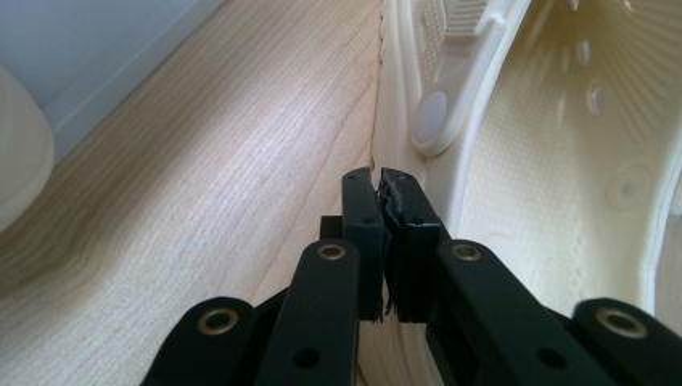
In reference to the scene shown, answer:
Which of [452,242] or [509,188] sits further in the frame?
[509,188]

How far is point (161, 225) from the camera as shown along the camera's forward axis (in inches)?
5.05

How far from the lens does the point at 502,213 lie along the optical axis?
16.6 centimetres

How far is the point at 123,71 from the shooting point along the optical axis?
0.13 metres

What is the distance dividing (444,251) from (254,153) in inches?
3.85

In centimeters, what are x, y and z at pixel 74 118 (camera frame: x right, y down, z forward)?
(-9.7, -2.7, 12.6)

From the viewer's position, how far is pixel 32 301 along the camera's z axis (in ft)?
0.37

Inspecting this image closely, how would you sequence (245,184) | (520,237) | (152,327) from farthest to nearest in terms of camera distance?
(520,237)
(245,184)
(152,327)

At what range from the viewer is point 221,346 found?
0.05 m

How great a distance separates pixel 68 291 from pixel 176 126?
0.230 ft

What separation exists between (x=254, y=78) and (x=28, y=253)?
0.350 feet

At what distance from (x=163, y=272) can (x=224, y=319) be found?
2.98 inches

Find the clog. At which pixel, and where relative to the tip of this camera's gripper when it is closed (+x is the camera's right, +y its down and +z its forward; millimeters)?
(562, 161), offset (108, -19, 74)

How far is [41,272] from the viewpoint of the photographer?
0.12 meters

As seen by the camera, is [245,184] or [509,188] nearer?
[245,184]

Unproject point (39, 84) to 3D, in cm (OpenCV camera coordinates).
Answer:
(-11.2, -4.0, 12.8)

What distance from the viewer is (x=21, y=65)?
12.9 centimetres

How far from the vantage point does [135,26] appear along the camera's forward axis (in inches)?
5.59
